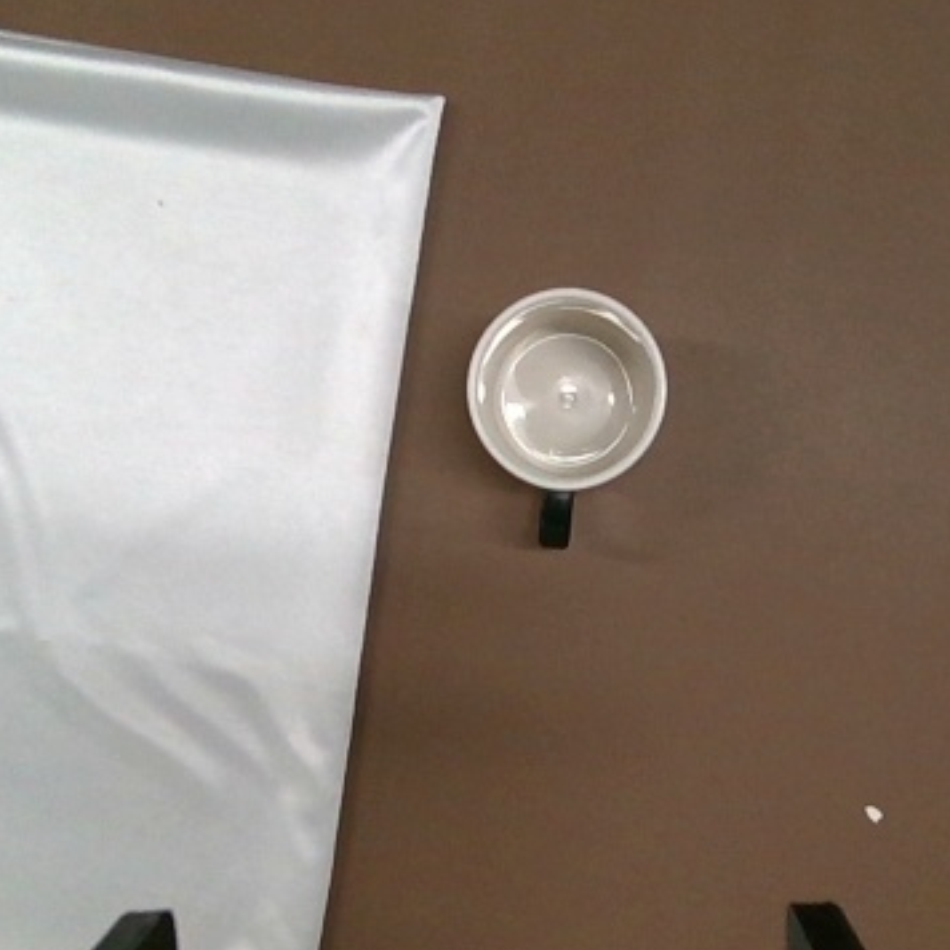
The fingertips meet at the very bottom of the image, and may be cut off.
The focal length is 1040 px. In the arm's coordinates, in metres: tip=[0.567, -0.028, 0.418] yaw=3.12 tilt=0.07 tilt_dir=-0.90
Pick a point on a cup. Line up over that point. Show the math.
Cup: pixel (567, 369)
Spot straight below the gripper: (560, 605)
Offset right in the picture ≈ 0.004 m
Offset up in the picture ≈ 0.131 m
Picture right, in the arm's axes = (cos(yaw), sin(yaw)) = (cos(3.12), sin(3.12)) = (-1.000, 0.022)
Picture up, in the arm's axes = (-sin(yaw), cos(yaw)) = (-0.022, -1.000)
Move = offset right × picture right + offset up × picture up = 0.004 × (-1.000, 0.022) + 0.131 × (-0.022, -1.000) = (-0.007, -0.131) m
New position = tip + move = (0.567, -0.028) + (-0.007, -0.131) = (0.560, -0.159) m
Length of the move = √((-0.007)² + (-0.131)²) = 0.131 m
Lined up to begin with (within 0.02 m)? 0.131 ≥ 0.02, so no
